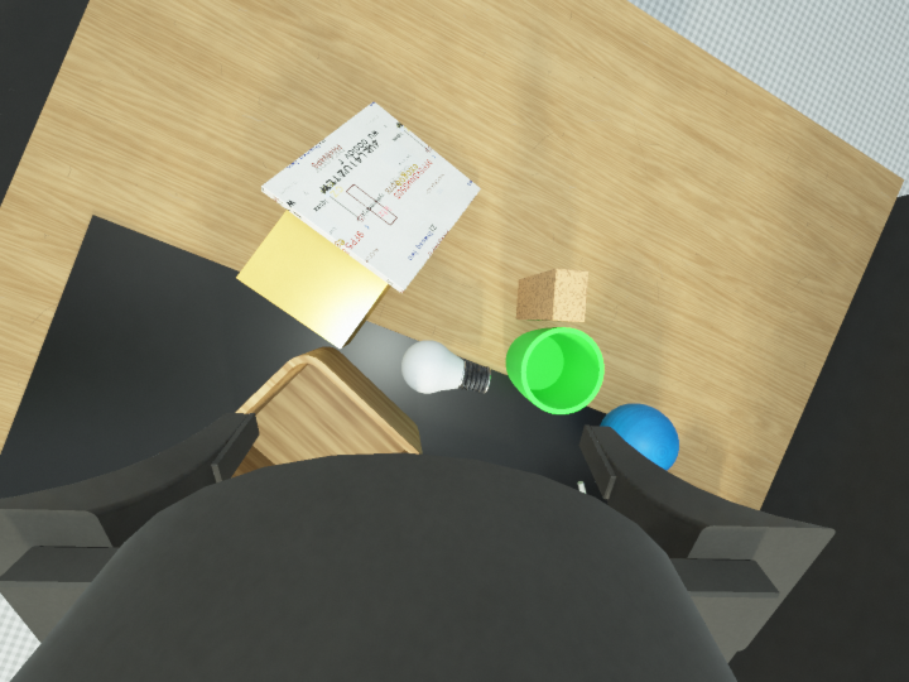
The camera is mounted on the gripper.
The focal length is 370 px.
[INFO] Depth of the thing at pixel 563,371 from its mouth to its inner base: 59 millimeters
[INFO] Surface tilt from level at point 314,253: 0 deg
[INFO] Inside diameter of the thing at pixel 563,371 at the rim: 63 millimeters
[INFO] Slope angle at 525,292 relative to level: 90 deg
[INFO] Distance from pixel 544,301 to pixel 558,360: 95 millimeters
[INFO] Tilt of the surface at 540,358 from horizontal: 0 deg
